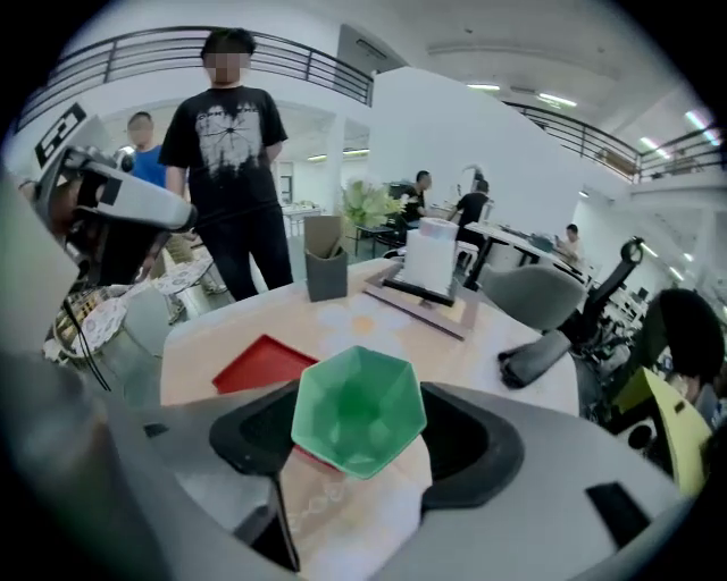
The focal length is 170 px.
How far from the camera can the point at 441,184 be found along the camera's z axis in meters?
2.373

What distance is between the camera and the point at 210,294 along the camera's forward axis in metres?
1.348

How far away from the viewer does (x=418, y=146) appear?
228.8cm

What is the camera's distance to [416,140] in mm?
2253

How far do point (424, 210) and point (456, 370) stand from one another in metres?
2.274

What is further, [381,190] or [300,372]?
[381,190]

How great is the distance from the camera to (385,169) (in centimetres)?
274.9

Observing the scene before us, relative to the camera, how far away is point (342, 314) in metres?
0.319

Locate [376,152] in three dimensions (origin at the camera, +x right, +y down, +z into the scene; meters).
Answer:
(0.239, -2.668, 2.706)

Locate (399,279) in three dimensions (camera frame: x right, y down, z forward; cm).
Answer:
(7.6, -2.9, 36.2)

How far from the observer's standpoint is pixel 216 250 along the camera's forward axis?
23.42 inches

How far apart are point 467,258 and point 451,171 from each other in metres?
1.440

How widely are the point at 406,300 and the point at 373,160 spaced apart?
3571 mm

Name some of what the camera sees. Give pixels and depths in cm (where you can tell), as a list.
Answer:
- red tray (257, 365): 20.4 cm
- person (226, 169): 45.7 cm
- green hexagonal cup (358, 411)

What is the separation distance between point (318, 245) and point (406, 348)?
0.261m

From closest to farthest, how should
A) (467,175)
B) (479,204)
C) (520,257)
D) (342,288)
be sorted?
(342,288) < (520,257) < (479,204) < (467,175)

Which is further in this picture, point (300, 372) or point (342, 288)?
point (342, 288)

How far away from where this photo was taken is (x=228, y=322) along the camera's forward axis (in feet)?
0.876
